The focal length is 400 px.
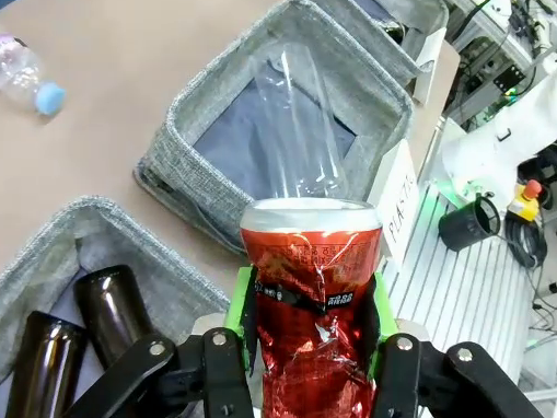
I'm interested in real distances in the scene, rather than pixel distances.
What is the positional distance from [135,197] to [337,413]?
337mm

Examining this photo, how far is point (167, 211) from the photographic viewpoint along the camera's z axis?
41.5 cm

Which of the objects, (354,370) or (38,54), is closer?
(354,370)

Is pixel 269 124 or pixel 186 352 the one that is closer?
pixel 186 352

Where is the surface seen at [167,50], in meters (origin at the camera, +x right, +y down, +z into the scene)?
(-0.149, -0.211, 0.489)

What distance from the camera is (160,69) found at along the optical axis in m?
0.474

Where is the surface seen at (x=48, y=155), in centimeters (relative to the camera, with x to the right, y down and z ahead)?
(-24.9, -5.6, 37.7)

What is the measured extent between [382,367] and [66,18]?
551 mm

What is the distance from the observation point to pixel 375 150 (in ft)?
1.820

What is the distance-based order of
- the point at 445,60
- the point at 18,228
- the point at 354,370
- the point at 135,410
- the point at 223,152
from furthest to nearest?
the point at 445,60 > the point at 223,152 > the point at 18,228 > the point at 354,370 > the point at 135,410

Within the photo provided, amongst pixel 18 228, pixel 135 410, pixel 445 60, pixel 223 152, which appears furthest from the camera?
pixel 445 60

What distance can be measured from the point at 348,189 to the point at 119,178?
28.7 centimetres

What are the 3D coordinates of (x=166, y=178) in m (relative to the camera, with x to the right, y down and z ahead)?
(-0.106, -0.028, 0.368)

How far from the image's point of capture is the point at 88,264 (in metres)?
0.340

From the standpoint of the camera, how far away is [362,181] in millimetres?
533

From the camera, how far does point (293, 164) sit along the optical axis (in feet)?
1.640

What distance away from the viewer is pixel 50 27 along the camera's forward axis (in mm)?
424

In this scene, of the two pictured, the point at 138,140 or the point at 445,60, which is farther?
the point at 445,60

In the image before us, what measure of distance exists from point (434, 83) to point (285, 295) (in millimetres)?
740

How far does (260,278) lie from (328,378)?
44 mm

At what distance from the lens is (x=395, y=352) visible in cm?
10.4

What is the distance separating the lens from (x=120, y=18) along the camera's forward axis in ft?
1.561

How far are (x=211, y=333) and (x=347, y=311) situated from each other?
50 millimetres
